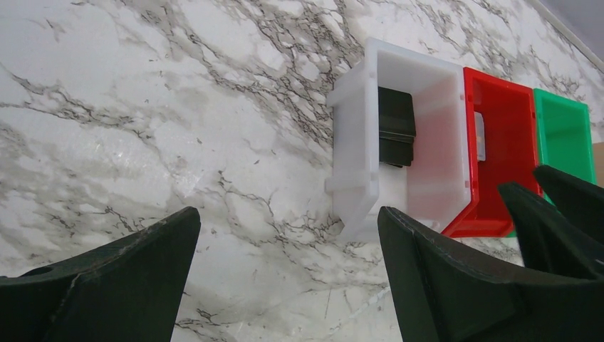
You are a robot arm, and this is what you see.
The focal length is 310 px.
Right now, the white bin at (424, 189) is 0.24 meters from the gripper tips.
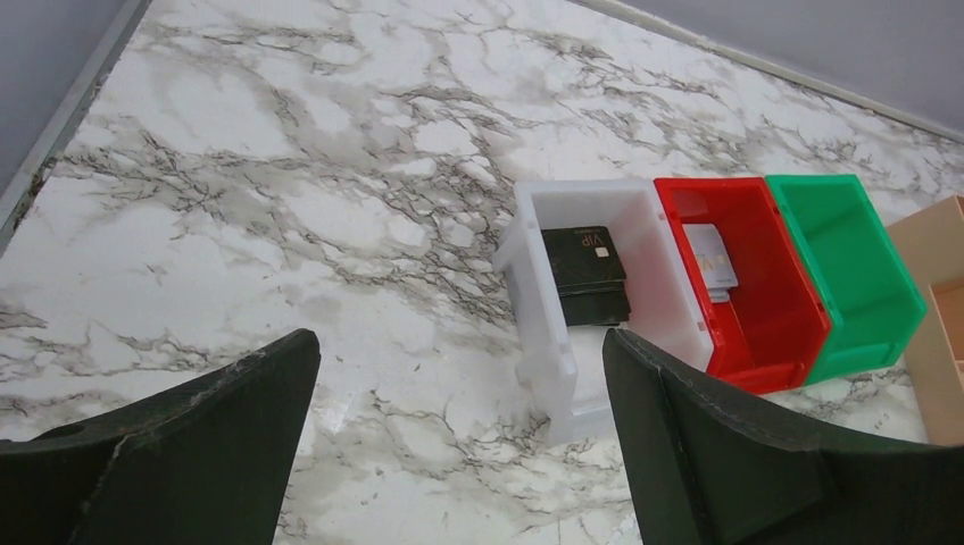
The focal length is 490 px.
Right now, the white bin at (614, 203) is 0.28 meters from the gripper tips.
